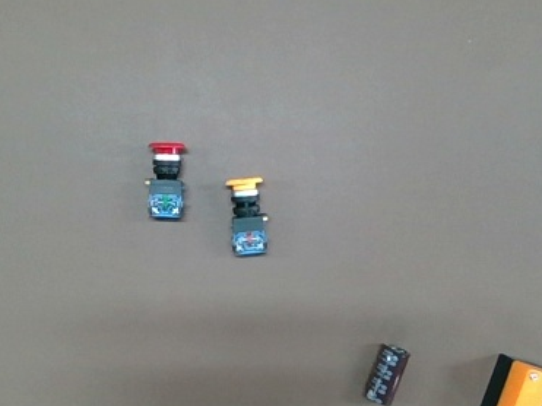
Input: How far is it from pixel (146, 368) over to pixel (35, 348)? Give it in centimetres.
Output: 12.5
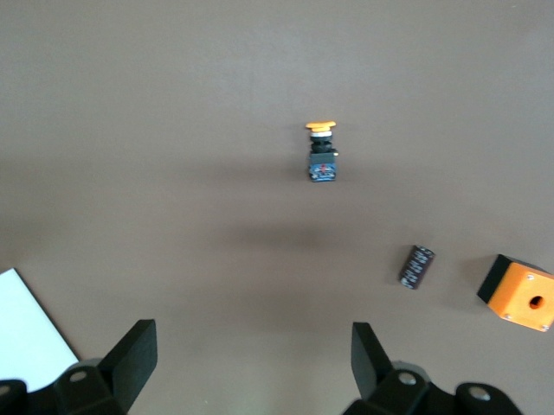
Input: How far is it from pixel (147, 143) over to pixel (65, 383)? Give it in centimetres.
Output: 42.0
